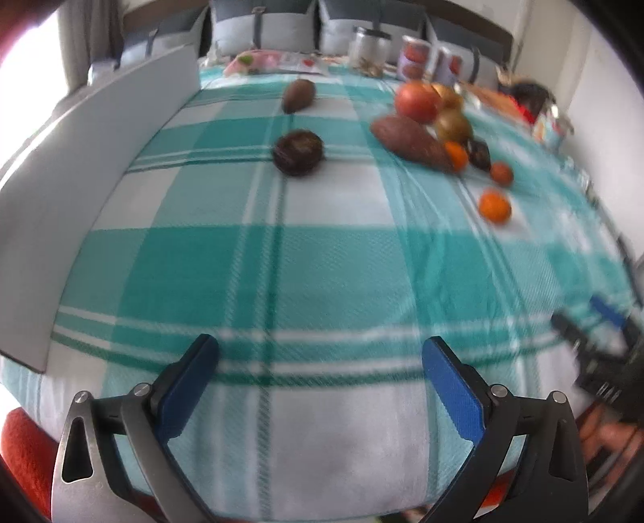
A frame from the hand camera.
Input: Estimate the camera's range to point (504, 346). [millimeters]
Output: 119 mm.
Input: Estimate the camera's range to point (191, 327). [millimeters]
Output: 118 mm.
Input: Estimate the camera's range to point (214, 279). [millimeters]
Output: 135 mm.
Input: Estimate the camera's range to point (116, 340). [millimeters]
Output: 107 mm.
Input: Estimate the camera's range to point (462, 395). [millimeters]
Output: 70 mm.
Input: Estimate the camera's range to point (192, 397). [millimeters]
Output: 78 mm.
